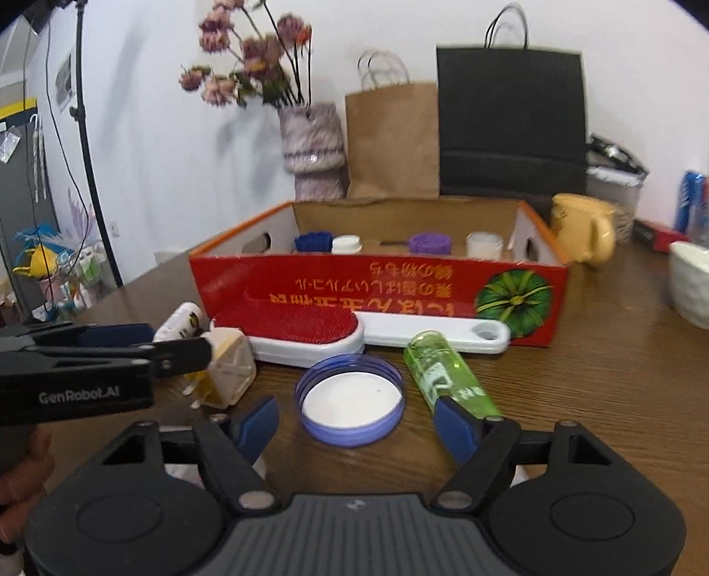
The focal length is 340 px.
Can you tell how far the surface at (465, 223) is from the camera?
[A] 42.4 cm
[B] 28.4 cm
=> A
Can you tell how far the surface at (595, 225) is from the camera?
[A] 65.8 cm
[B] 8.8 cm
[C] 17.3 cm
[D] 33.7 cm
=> D
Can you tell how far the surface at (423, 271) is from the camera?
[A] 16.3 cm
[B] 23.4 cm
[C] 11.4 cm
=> B
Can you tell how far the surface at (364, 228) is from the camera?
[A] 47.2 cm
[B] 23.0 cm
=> A
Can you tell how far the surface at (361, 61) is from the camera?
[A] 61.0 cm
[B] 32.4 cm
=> A
